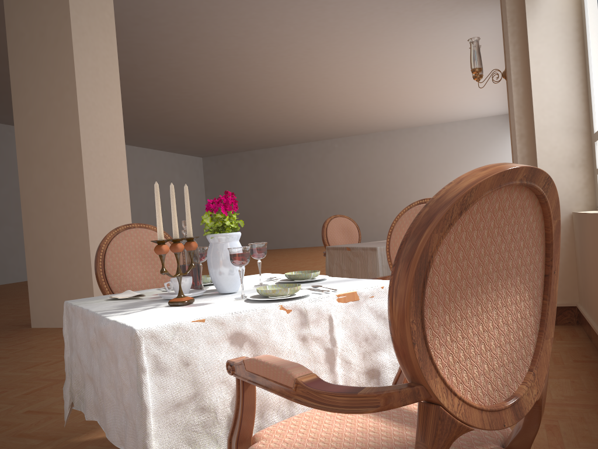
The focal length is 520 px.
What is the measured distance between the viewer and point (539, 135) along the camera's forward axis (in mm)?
3700

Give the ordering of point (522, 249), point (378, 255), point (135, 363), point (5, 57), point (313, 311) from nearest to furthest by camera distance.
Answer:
point (522, 249), point (135, 363), point (313, 311), point (378, 255), point (5, 57)

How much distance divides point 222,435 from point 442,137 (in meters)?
18.0

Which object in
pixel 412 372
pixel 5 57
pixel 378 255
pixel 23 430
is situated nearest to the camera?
pixel 412 372

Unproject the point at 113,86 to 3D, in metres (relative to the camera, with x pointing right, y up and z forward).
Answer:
(-2.04, 1.58, 5.68)

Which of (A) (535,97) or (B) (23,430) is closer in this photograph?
(B) (23,430)

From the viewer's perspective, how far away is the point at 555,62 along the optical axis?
12.0 feet

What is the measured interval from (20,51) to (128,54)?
140 inches

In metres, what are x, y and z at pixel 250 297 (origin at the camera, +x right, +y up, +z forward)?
(-0.12, -0.17, 1.34)

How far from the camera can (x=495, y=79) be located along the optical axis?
1251 centimetres

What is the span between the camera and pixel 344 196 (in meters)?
19.4

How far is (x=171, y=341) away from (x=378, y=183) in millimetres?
18205

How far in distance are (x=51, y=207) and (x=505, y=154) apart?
1539cm

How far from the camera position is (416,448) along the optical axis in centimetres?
78

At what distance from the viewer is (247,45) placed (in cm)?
889

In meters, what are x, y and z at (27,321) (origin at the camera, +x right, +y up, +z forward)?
(-3.16, -1.06, 6.01)

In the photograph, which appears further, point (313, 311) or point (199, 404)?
point (313, 311)

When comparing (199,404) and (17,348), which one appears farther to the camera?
(17,348)

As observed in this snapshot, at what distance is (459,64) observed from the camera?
11.0m

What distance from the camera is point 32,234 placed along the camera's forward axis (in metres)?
5.48

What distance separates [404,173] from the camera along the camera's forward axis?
18535mm

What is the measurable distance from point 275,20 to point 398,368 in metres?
7.39

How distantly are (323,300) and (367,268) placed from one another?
2283 mm
